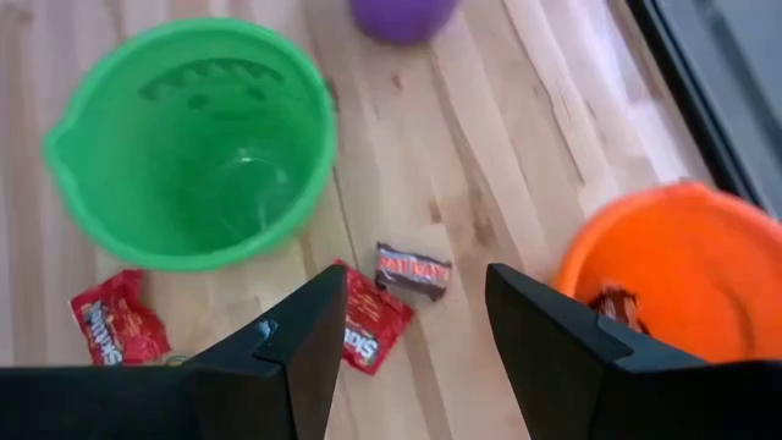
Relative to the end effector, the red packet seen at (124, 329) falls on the left.
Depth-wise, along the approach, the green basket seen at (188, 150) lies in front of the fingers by 24 cm.
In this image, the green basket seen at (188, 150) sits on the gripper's left.
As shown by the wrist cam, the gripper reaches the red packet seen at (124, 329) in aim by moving down.
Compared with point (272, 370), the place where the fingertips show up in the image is higher.
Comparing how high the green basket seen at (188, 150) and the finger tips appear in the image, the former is higher.
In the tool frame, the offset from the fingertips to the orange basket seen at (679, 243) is 19 cm right, 6 cm down and 16 cm forward.
